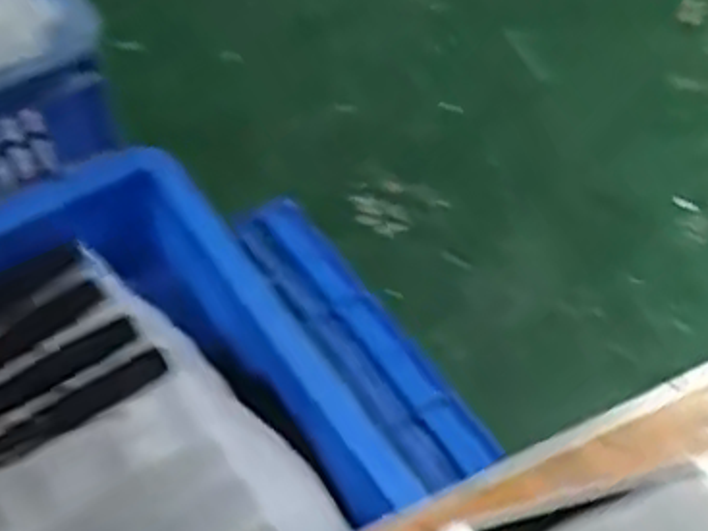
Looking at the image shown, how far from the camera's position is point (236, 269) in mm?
900

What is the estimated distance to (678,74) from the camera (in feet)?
5.58

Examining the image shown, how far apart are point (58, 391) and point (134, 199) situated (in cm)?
17.0

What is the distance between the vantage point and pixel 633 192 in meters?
1.60

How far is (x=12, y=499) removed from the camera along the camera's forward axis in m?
0.68

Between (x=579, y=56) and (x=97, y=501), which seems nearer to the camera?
(x=97, y=501)

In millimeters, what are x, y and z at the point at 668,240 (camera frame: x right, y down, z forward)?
(429, -34, 1462)

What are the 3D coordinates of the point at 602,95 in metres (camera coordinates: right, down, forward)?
(0.387, -0.264, 1.666)

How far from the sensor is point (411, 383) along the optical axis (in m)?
0.86

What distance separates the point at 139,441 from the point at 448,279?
92.2 cm

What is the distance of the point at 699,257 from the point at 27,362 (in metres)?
0.96

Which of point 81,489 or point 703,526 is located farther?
point 81,489

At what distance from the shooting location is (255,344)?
3.158 ft

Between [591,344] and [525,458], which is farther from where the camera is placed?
[591,344]

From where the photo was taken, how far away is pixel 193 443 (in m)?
0.70

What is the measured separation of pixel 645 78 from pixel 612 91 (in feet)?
0.22

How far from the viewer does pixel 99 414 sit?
0.71 meters

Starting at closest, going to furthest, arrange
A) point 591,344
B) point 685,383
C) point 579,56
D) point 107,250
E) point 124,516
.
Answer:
point 685,383
point 124,516
point 107,250
point 591,344
point 579,56

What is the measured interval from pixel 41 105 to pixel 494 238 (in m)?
0.95

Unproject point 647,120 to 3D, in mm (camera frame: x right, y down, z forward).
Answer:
(448, -221, 1635)

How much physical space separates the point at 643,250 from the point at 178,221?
827mm

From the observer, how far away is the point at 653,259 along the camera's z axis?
1.47 meters

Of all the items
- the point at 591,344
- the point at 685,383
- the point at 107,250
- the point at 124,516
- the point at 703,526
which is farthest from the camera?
the point at 591,344
